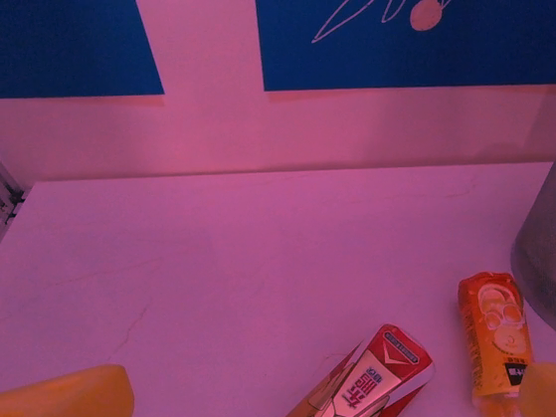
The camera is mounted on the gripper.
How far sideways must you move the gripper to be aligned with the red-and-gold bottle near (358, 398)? About 2.9 cm to the right, I think.
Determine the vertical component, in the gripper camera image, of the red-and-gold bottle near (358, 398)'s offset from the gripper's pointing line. Go 18.1 cm down.
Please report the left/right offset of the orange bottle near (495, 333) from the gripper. Just about 15.9 cm to the right.
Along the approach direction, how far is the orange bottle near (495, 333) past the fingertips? Around 21.8 cm to go.
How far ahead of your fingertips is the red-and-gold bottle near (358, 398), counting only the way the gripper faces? Approximately 15.9 cm.
